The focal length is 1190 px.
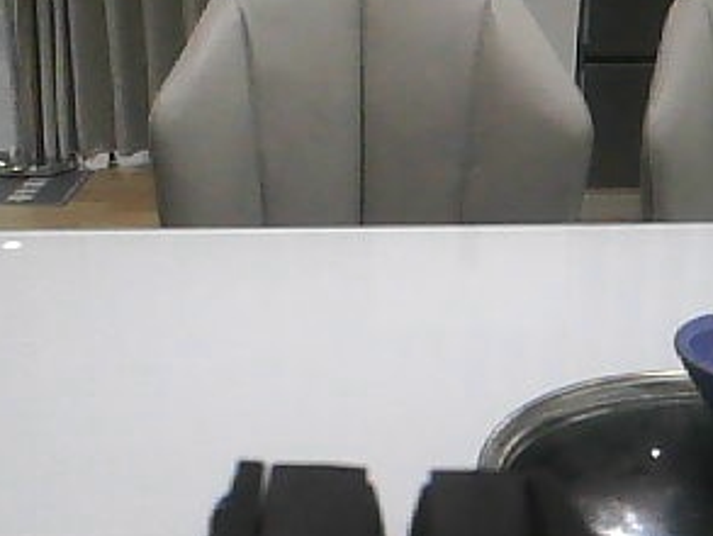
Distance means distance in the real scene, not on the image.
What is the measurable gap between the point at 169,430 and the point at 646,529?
31.9cm

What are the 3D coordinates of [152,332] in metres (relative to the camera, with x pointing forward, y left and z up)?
(0.717, 0.121, -0.038)

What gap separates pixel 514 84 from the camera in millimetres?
1331

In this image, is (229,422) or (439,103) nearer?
(229,422)

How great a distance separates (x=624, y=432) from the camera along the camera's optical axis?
391mm

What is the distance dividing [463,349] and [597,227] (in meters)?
0.272

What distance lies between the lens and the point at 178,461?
566 mm

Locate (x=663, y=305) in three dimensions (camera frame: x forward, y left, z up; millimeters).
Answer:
(763, -198, -24)

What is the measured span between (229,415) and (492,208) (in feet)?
2.595

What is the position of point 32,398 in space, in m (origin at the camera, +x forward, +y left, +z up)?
(0.632, 0.168, -0.068)

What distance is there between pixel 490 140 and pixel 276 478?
1.263 m

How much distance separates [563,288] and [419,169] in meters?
0.620

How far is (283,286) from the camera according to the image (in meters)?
0.795

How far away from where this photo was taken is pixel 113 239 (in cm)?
88.8

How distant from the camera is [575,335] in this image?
714 mm

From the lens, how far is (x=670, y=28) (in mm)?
1362

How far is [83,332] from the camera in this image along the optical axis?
0.716 m

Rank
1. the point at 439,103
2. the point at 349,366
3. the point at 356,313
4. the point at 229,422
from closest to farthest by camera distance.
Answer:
the point at 229,422, the point at 349,366, the point at 356,313, the point at 439,103

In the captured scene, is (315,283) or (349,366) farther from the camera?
(315,283)

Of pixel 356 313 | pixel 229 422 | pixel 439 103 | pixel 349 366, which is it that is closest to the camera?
pixel 229 422

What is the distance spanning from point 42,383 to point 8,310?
0.113 m

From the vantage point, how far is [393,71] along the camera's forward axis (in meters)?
1.395
